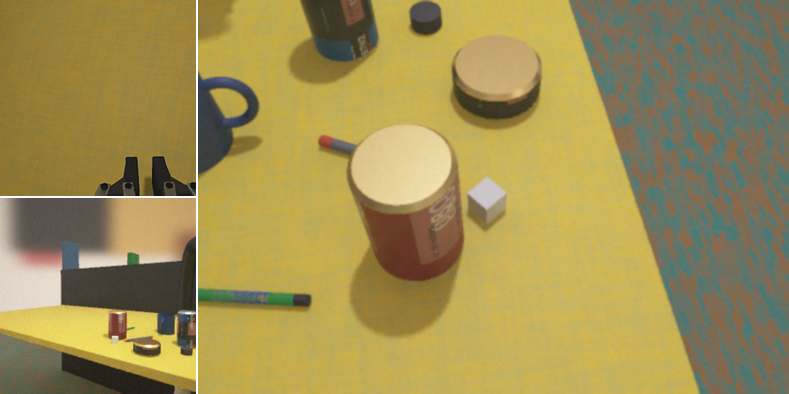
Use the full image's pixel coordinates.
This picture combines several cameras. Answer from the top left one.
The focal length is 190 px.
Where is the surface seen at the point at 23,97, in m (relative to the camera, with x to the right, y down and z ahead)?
(-0.123, 0.000, 0.342)

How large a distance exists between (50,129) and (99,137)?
0.266 ft

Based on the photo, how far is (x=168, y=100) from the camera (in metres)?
0.260

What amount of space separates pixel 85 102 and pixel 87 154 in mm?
77

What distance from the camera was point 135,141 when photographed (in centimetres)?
26.3

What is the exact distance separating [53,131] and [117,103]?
108mm

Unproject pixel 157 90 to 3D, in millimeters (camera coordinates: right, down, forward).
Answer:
(85, -11, 268)

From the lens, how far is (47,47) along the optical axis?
34.9 cm

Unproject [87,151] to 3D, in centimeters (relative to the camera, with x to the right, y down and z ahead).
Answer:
(-1.4, 7.7, 28.4)

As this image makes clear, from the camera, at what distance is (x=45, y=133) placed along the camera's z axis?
12.34 inches

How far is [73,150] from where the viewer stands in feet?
0.957

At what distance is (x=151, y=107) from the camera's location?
26.5 cm

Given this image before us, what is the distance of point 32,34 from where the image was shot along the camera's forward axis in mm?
366

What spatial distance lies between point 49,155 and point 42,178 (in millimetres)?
34

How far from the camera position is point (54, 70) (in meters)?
0.333

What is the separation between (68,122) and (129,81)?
113 mm

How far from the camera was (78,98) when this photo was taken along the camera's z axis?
1.008 feet
